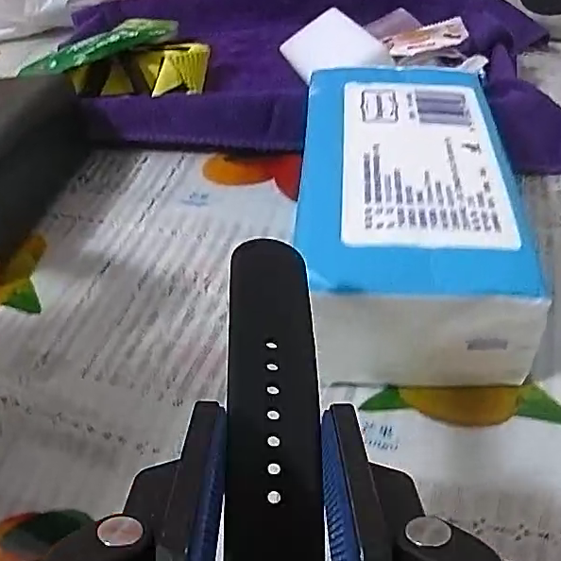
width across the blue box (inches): 3
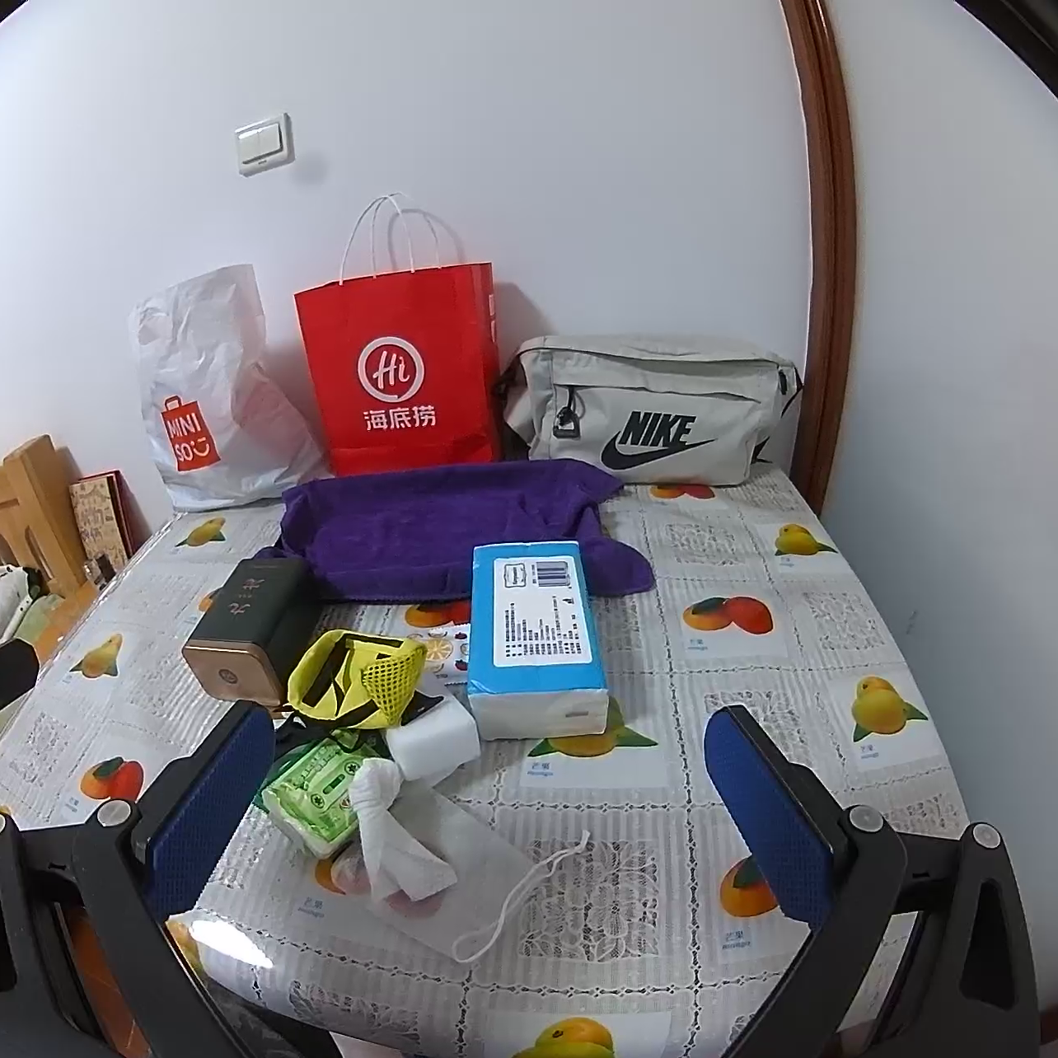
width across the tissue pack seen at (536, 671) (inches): 3
